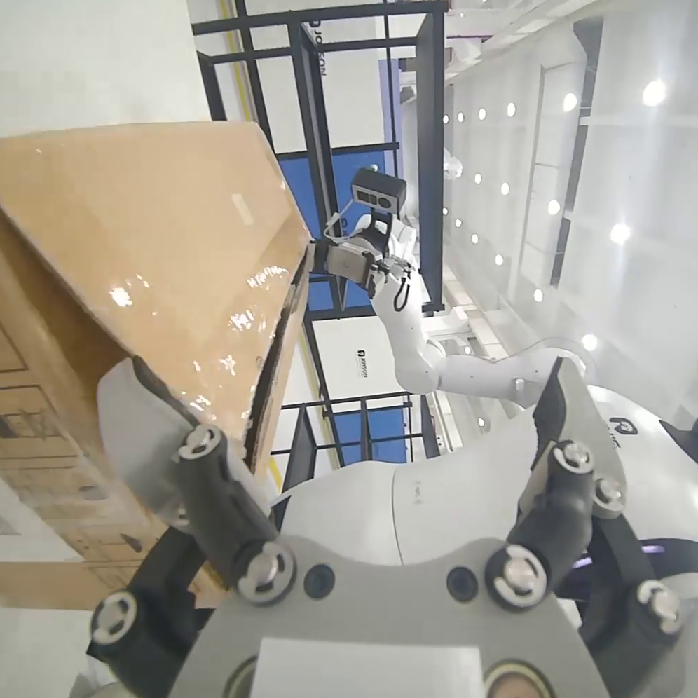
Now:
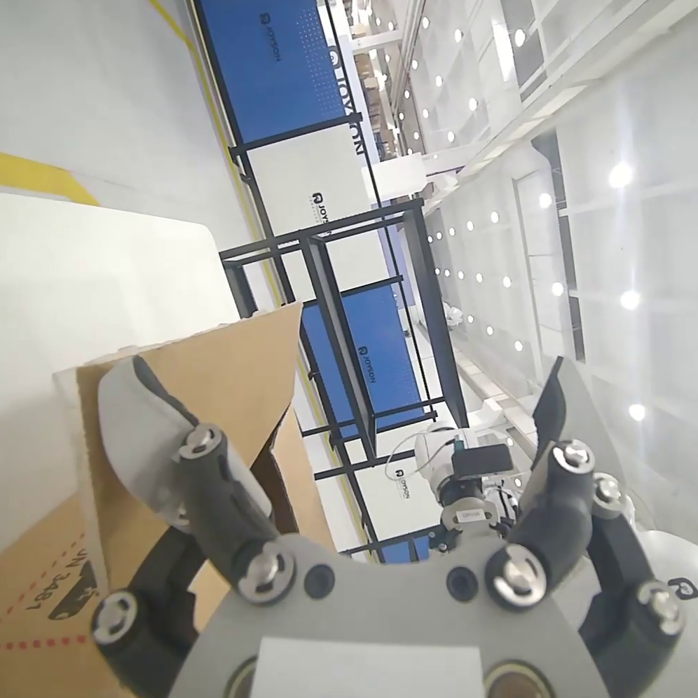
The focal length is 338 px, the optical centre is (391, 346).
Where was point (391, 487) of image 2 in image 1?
[351, 366]
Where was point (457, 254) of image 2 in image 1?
[460, 145]
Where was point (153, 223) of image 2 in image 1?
out of view
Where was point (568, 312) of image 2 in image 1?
[557, 234]
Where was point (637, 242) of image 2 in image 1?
[647, 172]
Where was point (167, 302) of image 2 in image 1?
[115, 12]
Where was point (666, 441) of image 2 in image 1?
[605, 373]
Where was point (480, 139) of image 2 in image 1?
[518, 7]
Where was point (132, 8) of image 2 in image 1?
out of view
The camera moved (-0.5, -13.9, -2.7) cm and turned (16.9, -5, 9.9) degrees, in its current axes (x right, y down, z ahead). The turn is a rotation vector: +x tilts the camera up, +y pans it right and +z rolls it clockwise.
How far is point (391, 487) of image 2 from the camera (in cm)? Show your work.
Same point in image 1: (351, 366)
Lens distortion: small
Corrected for the turn = (351, 366) rotated by (-16.9, 5, -9.9) degrees = (392, 475)
Parallax in y = 475 - 487 = -12 px
Pixels from centre = 475 - 346 = 129 px
Depth = (focal length * move down - pixels from centre * move ahead) / parallax = (338 * (-13.9) - 129 * (-2.7)) / (-12) = (-4698.2 - (-348.3)) / (-12) = -4349.9 / (-12) = 362.5 cm
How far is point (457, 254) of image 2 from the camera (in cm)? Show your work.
Same point in image 1: (460, 145)
Lens distortion: small
Corrected for the turn = (460, 145) rotated by (-16.9, 5, -9.9) degrees = (457, 250)
Parallax in y = 250 - 254 = -4 px, too small to triangulate
Estimated depth: about 734.1 cm
